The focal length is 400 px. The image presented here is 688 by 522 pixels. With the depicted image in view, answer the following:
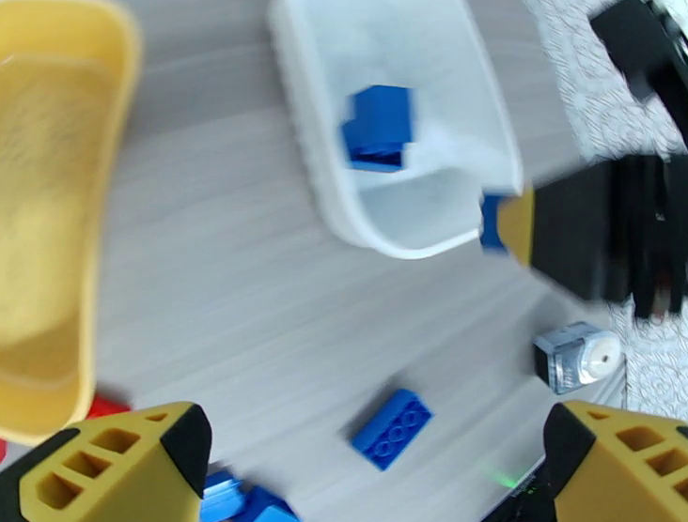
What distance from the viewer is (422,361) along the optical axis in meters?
0.324

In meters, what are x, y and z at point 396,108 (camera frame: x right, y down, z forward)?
(0.034, -0.100, 0.244)

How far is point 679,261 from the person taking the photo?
0.094 meters

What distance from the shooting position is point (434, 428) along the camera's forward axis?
1.081ft

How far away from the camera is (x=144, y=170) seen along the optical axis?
22.5 cm

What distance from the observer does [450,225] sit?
0.941ft

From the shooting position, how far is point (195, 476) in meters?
0.085

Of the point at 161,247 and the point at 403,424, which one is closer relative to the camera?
the point at 161,247

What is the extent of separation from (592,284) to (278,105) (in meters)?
0.235

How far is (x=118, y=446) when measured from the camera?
0.238ft

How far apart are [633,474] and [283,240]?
24.6cm

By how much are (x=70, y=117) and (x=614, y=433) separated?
0.301m

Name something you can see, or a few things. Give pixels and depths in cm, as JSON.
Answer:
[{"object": "counter", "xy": [211, 279], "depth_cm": 24.6}]

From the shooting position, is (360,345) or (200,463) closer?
(200,463)

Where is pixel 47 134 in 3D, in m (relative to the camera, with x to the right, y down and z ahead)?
(-0.195, -0.078, 0.186)

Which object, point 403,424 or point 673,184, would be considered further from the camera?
point 403,424

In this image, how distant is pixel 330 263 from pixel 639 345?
56.6 cm

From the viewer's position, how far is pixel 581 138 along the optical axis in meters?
0.486
